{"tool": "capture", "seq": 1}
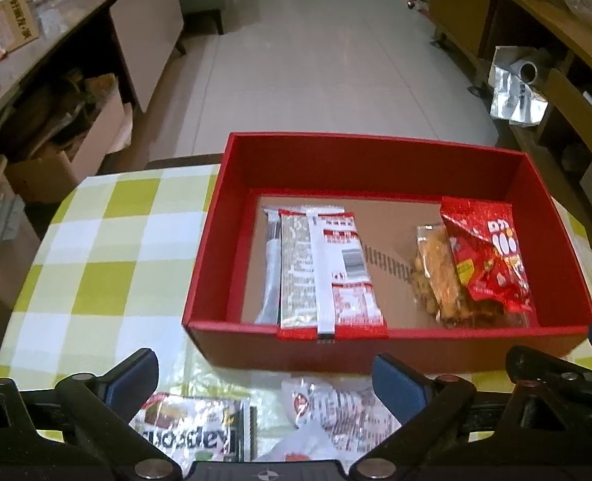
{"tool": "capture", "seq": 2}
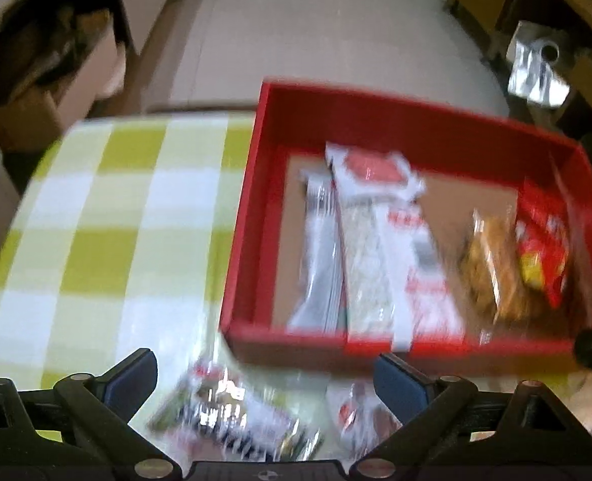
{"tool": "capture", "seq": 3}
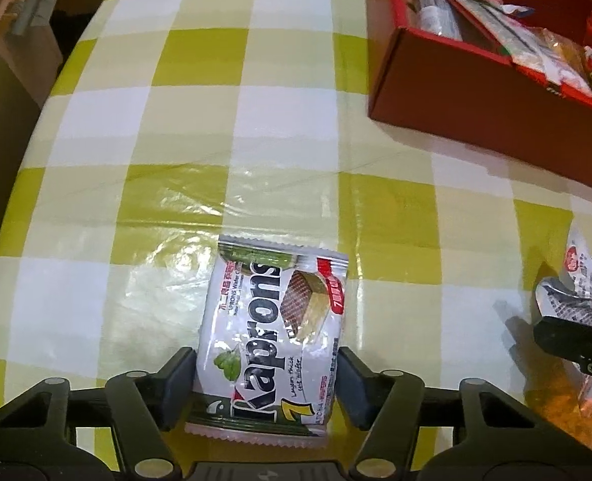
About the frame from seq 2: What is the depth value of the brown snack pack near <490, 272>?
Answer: About 230 millimeters
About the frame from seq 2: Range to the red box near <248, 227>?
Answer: About 198 millimeters
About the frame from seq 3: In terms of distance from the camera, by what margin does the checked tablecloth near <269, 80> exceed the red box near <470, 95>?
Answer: About 40 millimeters
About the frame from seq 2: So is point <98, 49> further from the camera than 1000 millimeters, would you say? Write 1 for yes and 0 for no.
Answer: 0
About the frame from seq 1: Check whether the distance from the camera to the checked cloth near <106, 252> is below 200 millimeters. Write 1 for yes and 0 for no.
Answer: 0
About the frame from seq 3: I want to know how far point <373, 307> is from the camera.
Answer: About 171 millimeters
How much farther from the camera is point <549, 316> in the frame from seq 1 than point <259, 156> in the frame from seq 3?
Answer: 65 millimeters
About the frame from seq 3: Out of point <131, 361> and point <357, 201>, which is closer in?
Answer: Point <131, 361>
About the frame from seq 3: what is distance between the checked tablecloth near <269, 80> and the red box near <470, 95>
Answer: About 113 millimeters
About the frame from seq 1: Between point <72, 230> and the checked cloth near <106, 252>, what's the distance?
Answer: About 60 millimeters
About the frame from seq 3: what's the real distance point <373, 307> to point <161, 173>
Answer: About 124 millimeters
